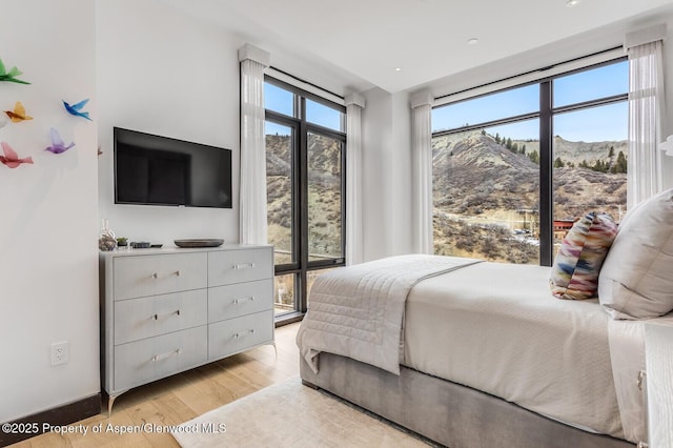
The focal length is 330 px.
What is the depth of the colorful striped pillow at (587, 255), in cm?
131.8
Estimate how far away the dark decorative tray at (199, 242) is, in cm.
225.6
